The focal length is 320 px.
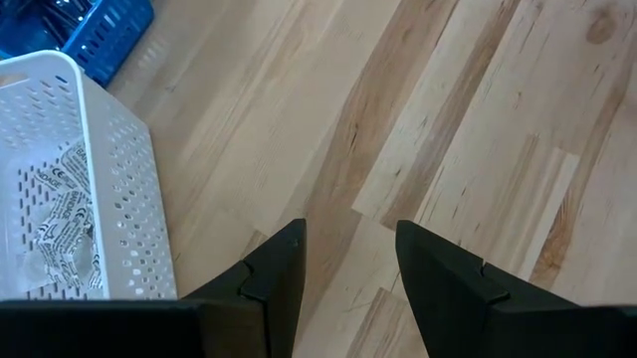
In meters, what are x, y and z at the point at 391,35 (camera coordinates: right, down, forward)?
(0.059, -0.122, 0.266)

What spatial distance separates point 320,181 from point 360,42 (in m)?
0.122

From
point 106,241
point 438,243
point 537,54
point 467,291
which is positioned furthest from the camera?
point 537,54

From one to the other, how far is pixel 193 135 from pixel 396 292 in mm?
198

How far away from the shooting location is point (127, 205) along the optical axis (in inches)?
7.68

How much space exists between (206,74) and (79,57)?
89mm

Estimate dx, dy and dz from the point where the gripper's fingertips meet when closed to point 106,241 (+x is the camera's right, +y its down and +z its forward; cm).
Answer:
(-11.9, 1.1, 5.3)

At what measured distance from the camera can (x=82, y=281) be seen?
0.228 meters

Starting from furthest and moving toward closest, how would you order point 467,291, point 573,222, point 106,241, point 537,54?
1. point 537,54
2. point 573,222
3. point 106,241
4. point 467,291

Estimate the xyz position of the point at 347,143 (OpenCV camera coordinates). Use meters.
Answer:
(0.021, -0.030, 0.251)

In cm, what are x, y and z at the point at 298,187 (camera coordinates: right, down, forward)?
(-1.7, 0.4, 24.7)

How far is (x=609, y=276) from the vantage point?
8.66 inches

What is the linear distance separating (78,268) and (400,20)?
311mm

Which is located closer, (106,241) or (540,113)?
(106,241)

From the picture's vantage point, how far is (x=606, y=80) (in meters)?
0.247

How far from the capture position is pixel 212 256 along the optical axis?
0.242 meters

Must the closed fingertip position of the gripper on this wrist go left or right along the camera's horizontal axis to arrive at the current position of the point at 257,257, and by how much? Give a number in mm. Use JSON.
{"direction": "left", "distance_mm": 25}

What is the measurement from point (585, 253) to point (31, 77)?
1.259ft

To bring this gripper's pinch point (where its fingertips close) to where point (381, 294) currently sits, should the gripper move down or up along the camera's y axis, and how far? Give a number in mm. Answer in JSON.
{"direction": "down", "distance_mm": 61}

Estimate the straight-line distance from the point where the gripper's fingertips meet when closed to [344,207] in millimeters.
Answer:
133

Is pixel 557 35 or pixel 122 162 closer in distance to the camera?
pixel 122 162

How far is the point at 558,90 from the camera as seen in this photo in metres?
0.248

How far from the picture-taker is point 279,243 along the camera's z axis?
8.4 cm

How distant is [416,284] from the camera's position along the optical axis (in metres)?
0.085

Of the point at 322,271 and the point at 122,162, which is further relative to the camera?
the point at 322,271

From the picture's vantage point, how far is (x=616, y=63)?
0.249 metres

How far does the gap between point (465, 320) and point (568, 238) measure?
0.221m
